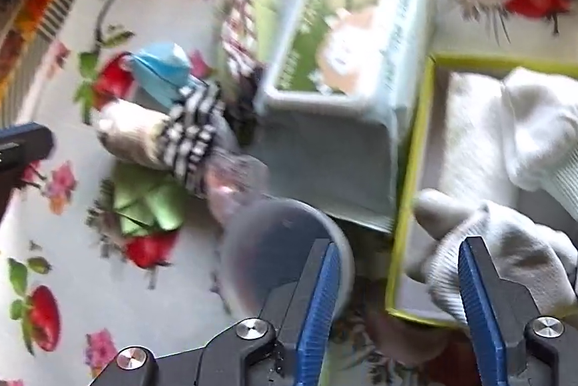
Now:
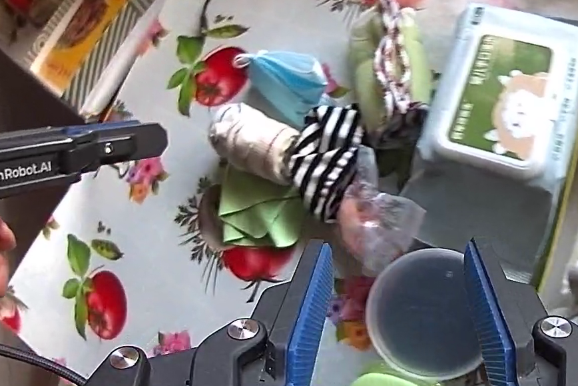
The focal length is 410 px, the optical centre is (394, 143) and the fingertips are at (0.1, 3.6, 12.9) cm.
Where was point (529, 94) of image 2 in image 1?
[355, 29]
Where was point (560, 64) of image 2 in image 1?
out of view
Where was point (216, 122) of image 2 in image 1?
[101, 121]
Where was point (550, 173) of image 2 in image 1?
[382, 104]
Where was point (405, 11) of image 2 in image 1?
out of view
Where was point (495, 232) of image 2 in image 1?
[346, 178]
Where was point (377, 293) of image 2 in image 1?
[226, 253]
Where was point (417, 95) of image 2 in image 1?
[261, 58]
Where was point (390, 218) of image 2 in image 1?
[243, 181]
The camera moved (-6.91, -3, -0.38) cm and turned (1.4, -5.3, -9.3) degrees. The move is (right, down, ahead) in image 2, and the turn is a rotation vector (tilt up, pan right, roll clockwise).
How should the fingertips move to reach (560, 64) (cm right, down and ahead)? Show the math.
In image 1: out of view, so can't triangulate
Depth ≈ 23.5 cm
Right of the camera ≈ 10.2 cm
Down from the camera ≈ -4.9 cm
Offset = (right, down, depth) − fingertips = (10.2, -4.9, 23.5) − (0.1, 3.6, 12.9) = (10.1, -8.5, 10.6) cm
Between the fingers? no
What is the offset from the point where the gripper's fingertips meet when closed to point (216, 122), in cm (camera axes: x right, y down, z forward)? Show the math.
In image 1: (101, 121)
Lens distortion: too large to triangulate
Depth ≈ 29.5 cm
Right of the camera ≈ -13.8 cm
Down from the camera ≈ -1.6 cm
Offset = (right, down, depth) − fingertips = (-13.8, -1.6, 29.5) − (0.1, 3.6, 12.9) = (-13.9, -5.2, 16.6) cm
Between the fingers? no
